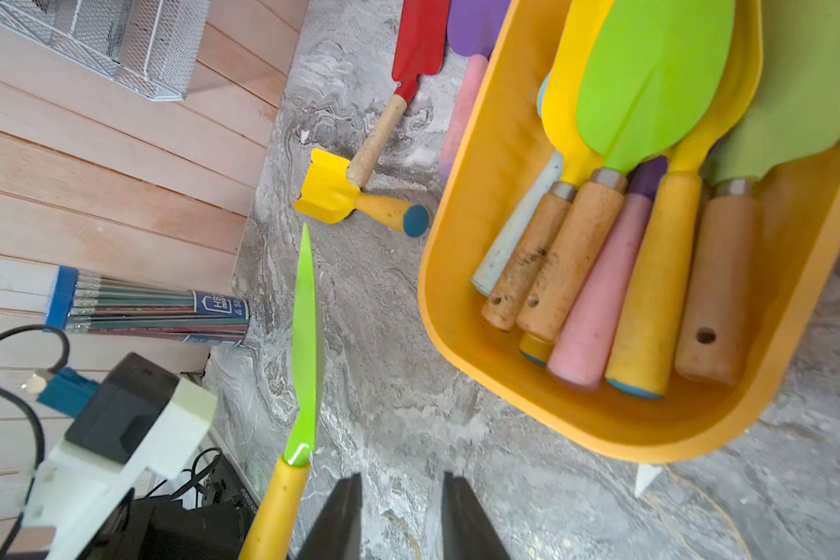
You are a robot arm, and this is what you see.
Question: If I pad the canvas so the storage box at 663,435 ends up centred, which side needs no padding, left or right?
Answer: Left.

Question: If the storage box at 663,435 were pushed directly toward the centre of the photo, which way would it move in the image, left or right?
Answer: Left.

